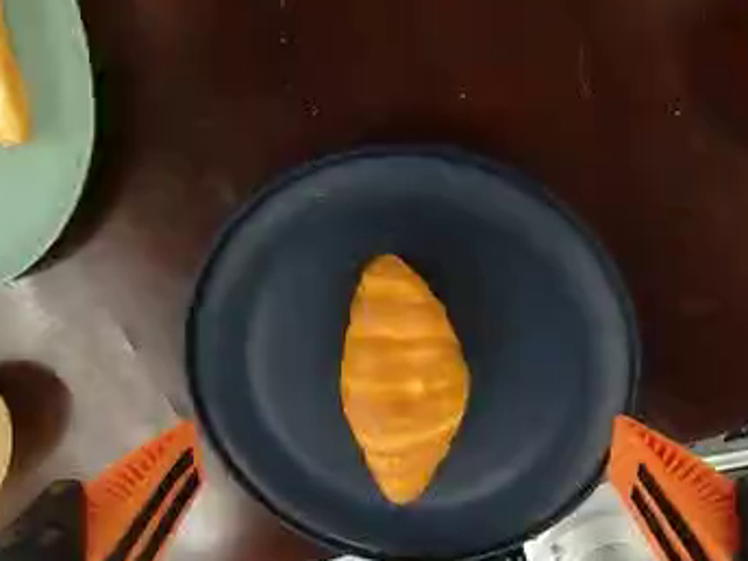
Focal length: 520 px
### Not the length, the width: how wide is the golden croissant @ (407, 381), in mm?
63

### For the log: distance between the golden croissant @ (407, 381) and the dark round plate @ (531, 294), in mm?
84

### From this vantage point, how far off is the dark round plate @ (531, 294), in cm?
27.7

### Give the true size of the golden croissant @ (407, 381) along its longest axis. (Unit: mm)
126

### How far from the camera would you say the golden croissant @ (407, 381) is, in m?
0.249

